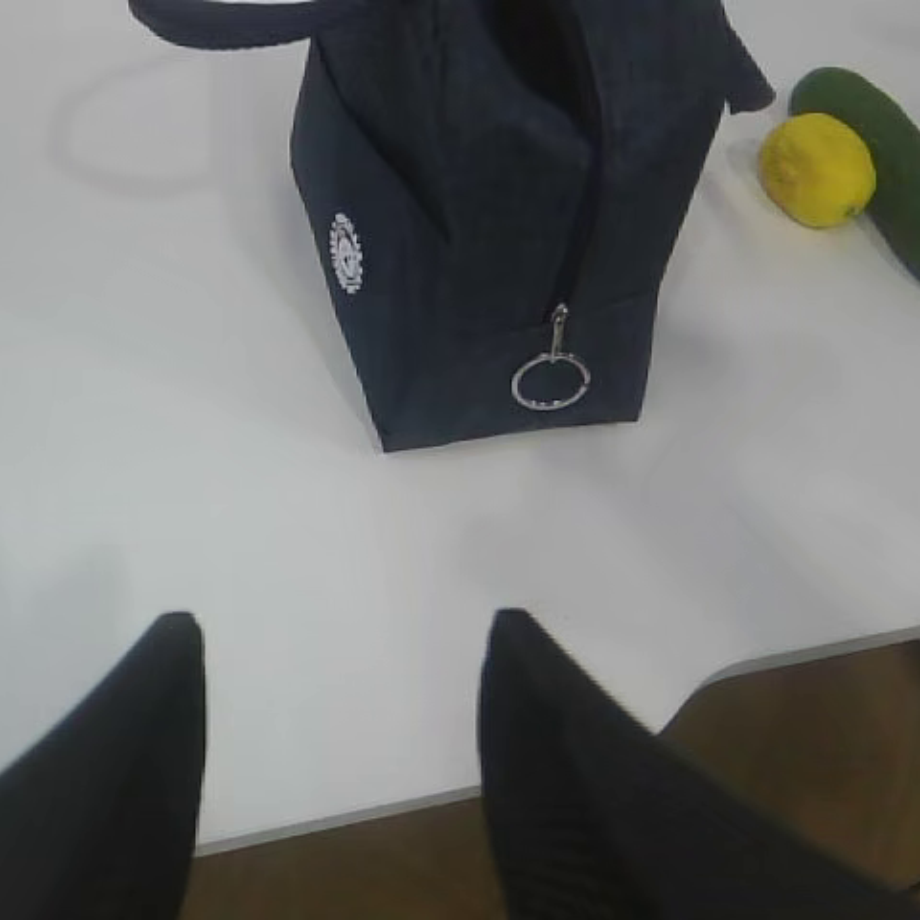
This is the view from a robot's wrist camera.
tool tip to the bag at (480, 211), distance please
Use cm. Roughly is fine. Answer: 23 centimetres.
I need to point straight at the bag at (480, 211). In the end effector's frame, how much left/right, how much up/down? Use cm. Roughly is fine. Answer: Right by 5 centimetres, then up by 3 centimetres.
